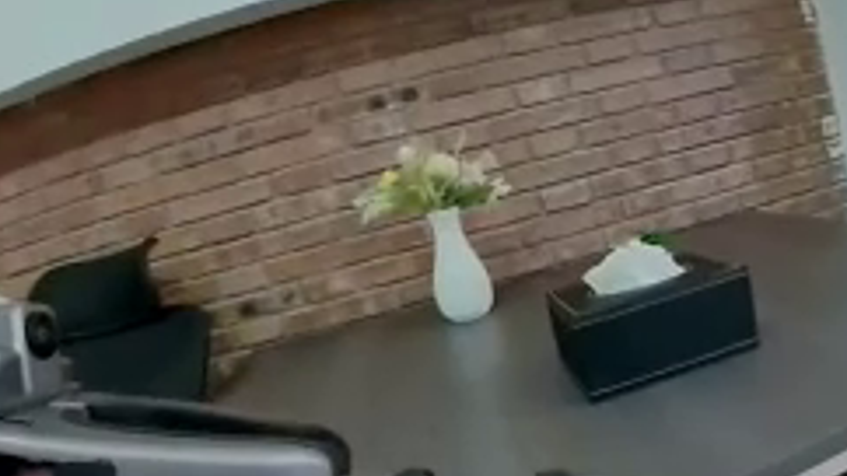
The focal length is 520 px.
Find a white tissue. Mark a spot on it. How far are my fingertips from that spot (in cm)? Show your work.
Where the fingertips would meet: pixel (451, 458), depth ~ 10.7 cm
White tissue: pixel (638, 264), depth ~ 57.8 cm
Forward = object depth - fingertip depth = 57.8 - 10.7 = 47.1 cm
Right of the fingertips ~ 18.1 cm
Down from the fingertips ~ 0.7 cm
Total distance = sqrt(forward**2 + right**2 + down**2) = sqrt(47.1**2 + 18.1**2 + 0.7**2) = 50.5 cm
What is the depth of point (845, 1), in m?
1.110
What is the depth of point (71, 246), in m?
1.000
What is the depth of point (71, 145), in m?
0.988
